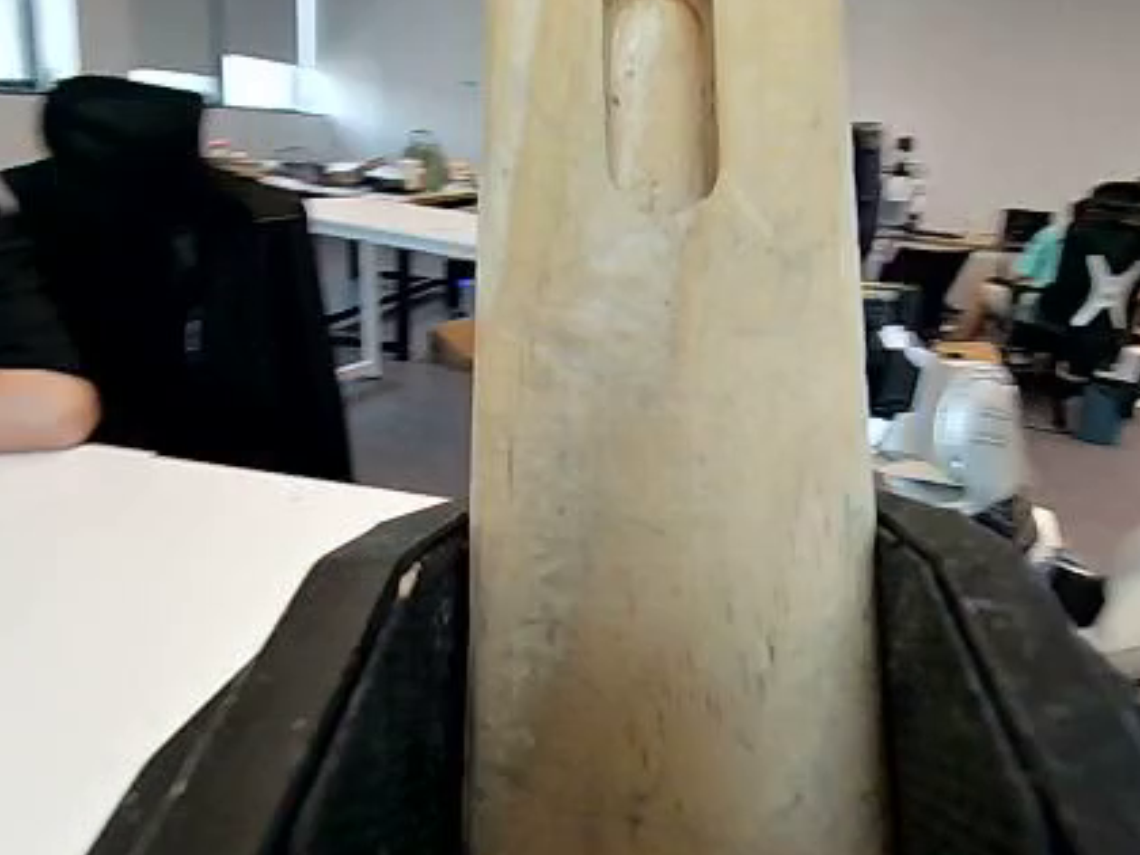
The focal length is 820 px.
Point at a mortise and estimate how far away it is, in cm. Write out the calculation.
Pixel: (660, 80)
Edges: (607, 65), (713, 62)
Span in the image = √((713 − 607)² + (65 − 62)²) = 106 px
Real span ≈ 1.1 cm
Depth = focal length × real span ÷ span in the image = 820 × 1.1 ÷ 106 = 8.5 cm
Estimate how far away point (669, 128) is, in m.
0.085
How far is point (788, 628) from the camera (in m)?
0.076
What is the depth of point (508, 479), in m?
0.079
